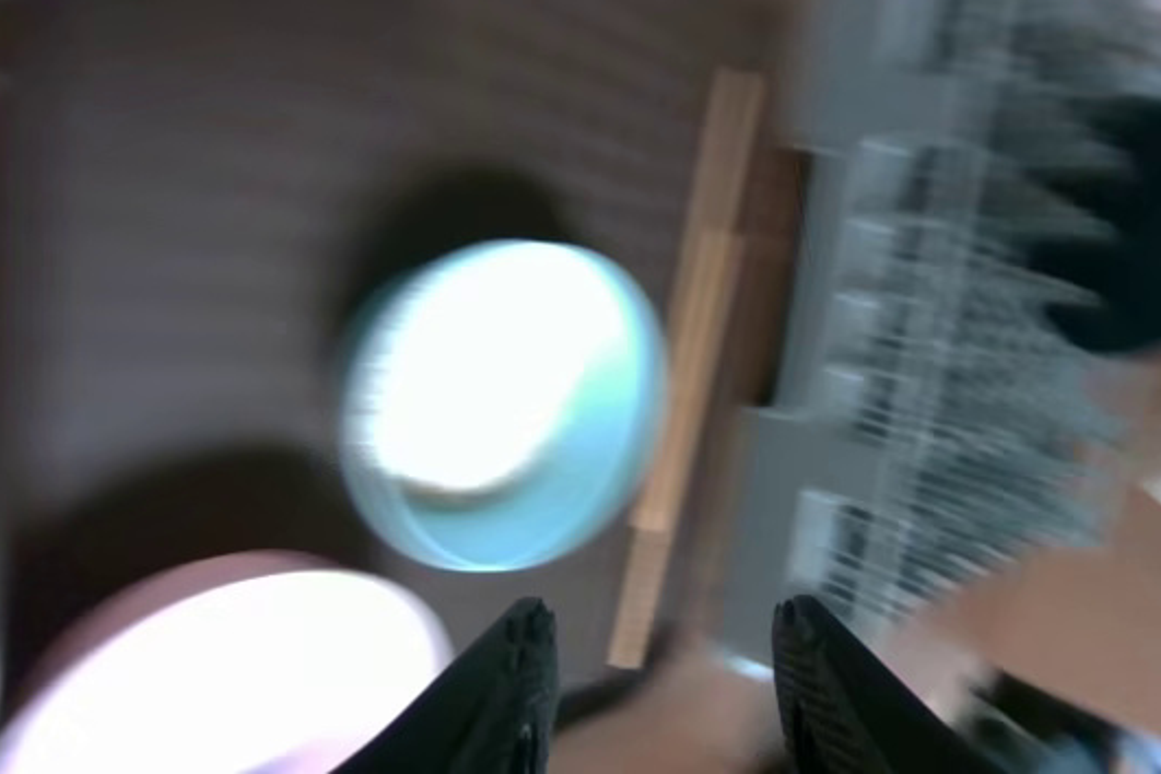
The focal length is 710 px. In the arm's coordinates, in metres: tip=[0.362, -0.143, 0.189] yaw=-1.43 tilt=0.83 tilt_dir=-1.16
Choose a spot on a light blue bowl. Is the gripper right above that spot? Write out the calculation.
Light blue bowl: pixel (506, 530)
Where the gripper would land: (214, 378)
Gap right in the picture ≈ 0.085 m
Gap up in the picture ≈ -0.071 m
Picture right, in the arm's axes = (cos(yaw), sin(yaw)) = (cos(-1.43), sin(-1.43)) = (0.140, -0.990)
Picture up, in the arm's axes = (-sin(yaw), cos(yaw)) = (0.990, 0.140)
Move = gap right · picture right + gap up · picture up = 0.085 · (0.140, -0.990) + (-0.071) · (0.990, 0.140) = (-0.058, -0.094) m
Goal = tip + move = (0.362, -0.143) + (-0.058, -0.094) = (0.304, -0.237) m
Distance to move = √((-0.058)² + (-0.094)²) = 0.110 m
Lined up (within 0.02 m)? 0.110 ≥ 0.02, so no
